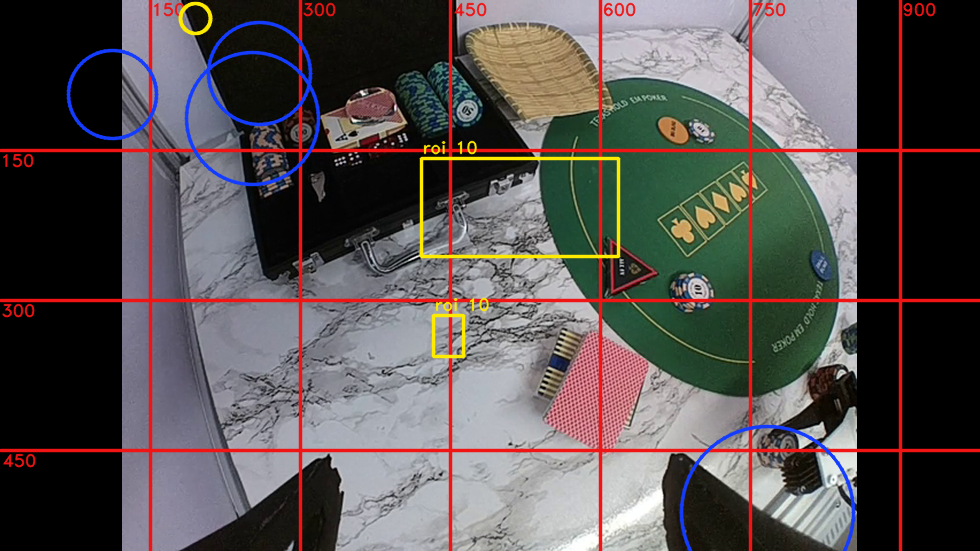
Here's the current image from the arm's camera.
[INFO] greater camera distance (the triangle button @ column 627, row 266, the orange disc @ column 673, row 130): The orange disc
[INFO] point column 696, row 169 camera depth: 46.0 cm
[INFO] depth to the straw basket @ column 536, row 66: 49.7 cm
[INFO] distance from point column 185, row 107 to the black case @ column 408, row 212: 34.8 cm
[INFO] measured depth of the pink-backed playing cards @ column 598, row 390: 30.7 cm
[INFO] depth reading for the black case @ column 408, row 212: 36.2 cm
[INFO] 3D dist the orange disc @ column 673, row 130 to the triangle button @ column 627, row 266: 25.2 cm
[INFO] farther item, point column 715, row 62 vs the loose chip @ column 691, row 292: Point column 715, row 62
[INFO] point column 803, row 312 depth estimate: 39.5 cm
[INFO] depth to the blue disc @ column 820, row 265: 42.4 cm
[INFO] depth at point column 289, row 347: 32.7 cm
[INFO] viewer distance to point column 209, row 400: 30.9 cm
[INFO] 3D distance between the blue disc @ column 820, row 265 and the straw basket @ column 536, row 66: 50.7 cm
